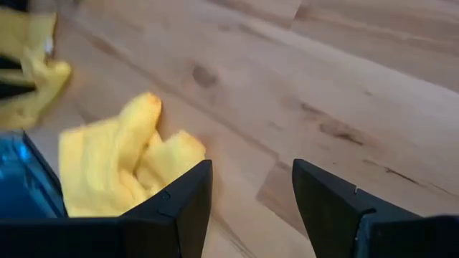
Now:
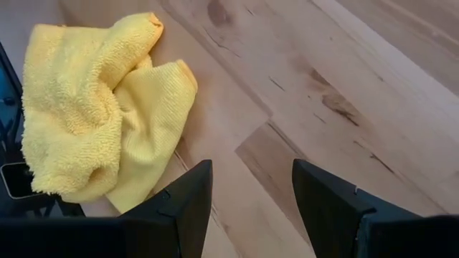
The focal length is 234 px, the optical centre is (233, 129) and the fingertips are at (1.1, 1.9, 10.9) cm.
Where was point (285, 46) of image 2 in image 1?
[271, 89]
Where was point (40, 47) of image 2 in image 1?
[68, 152]
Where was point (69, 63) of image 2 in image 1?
[92, 159]
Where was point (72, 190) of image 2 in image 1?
out of view
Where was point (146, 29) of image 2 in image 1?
[147, 109]
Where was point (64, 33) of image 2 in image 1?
[84, 133]
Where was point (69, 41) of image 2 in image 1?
[89, 140]
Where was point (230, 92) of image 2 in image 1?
[234, 144]
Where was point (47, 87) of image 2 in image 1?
[81, 185]
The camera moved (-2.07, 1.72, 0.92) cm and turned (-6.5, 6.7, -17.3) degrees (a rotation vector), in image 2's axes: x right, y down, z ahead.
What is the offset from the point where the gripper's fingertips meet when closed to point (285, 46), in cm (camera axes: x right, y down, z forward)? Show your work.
In image 1: (271, 89)
Lens distortion: small
Without the rotation = (271, 89) rotated by (6.5, -6.7, 17.3) degrees = (258, 71)
Shift in x = 258 - 285 = -27 px
Pixels from centre = 258 - 233 = 25 px
Depth = (focal length · move right - pixels from centre · move ahead) / shift = (234 · (-2.07) - 25 · 0.92) / (-27) = (-484.38 - 23) / (-27) = -507.38 / (-27) = 18.8 cm
Right of the camera ≈ 4.1 cm
Down from the camera ≈ -6.8 cm
From the fingertips = (right, down, depth) - fingertips = (4.1, -6.8, 18.8) - (1.1, 1.9, 10.9) = (3.0, -8.7, 7.9) cm
Between the fingers? no
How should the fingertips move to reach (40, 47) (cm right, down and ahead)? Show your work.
In image 1: (68, 152)
Lens distortion: small
Without the rotation = (68, 152) rotated by (6.5, -6.7, 17.3) degrees = (27, 67)
Shift in y = 67 - 47 = 20 px
Pixels from centre = 67 - 129 = -62 px
Depth = (focal length · move down - pixels from centre · move ahead) / shift = (234 · 1.72 - (-62) · 0.92) / 20 = (402.48 - (-57.04)) / 20 = 459.52 / 20 = 23.0 cm
Right of the camera ≈ -19.3 cm
Down from the camera ≈ -8.2 cm
From the fingertips = (right, down, depth) - fingertips = (-19.3, -8.2, 23.0) - (1.1, 1.9, 10.9) = (-20.4, -10.1, 12.1) cm
Between the fingers? no
